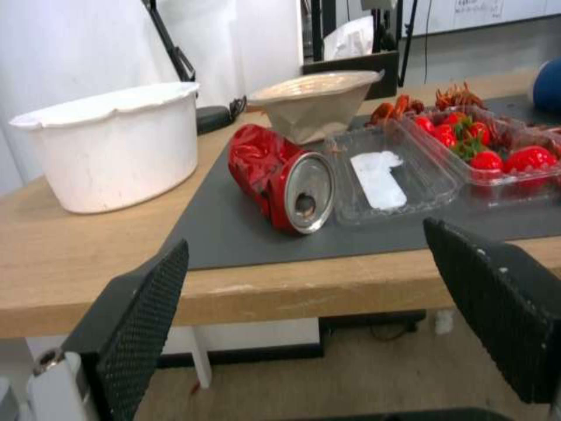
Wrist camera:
* **the spot at <466, 247> vs the spot at <155, 76> farther:** spot at <155, 76>
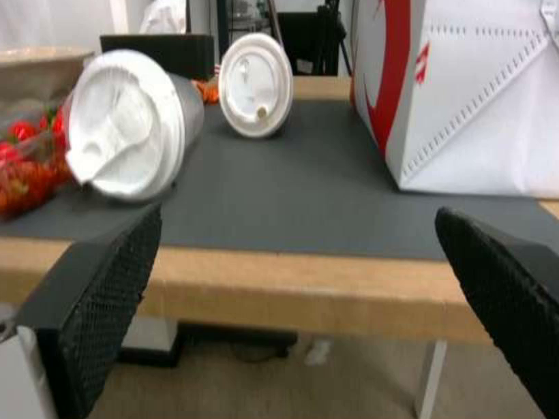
* **the spot at <54, 246> vs the spot at <397, 65> farther:** spot at <397, 65>
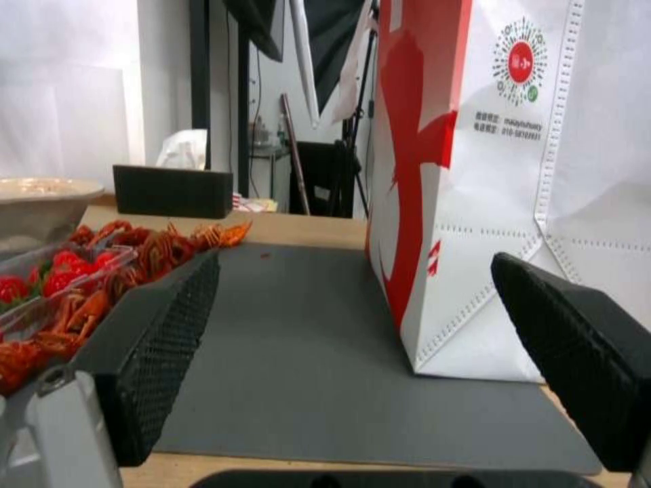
* **the scraps seen at <102, 272> vs the spot at <563, 255> farther:** scraps seen at <102, 272>
